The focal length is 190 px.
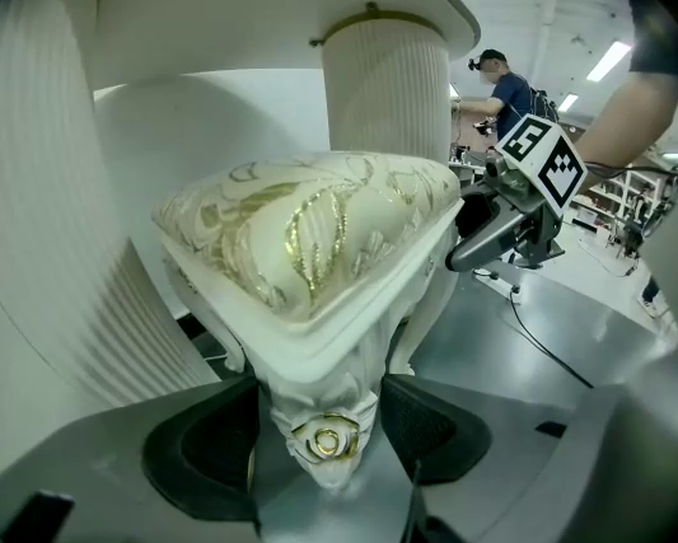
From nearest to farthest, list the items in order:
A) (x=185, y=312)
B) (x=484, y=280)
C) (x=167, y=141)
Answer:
(x=167, y=141) → (x=185, y=312) → (x=484, y=280)

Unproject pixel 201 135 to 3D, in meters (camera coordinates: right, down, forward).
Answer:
(-0.341, -0.359, 0.367)

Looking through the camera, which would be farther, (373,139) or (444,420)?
(373,139)

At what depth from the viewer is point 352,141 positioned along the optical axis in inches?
13.68

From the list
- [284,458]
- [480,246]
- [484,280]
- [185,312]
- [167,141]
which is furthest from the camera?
[484,280]

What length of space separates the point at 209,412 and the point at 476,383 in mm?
520

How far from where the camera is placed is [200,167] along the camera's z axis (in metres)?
0.395

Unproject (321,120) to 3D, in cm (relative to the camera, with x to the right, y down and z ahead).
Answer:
(-5.6, -57.7, 62.9)

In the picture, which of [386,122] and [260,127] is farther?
[260,127]

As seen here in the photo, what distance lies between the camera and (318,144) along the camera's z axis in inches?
26.08

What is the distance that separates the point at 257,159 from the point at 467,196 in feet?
1.835

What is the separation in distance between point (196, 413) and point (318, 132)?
0.831 metres

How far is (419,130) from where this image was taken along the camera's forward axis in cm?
30.3

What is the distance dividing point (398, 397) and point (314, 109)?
32.91 inches

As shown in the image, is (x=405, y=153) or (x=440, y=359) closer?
(x=405, y=153)

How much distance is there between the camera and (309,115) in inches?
23.07

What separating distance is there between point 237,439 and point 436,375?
1.501 ft

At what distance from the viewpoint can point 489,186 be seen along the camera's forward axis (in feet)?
0.669

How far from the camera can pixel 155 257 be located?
372mm

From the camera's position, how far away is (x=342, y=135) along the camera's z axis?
35.3cm

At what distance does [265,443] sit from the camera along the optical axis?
266 mm

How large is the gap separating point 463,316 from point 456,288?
0.136 metres

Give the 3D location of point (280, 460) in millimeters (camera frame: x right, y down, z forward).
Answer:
(-98, 340, 242)
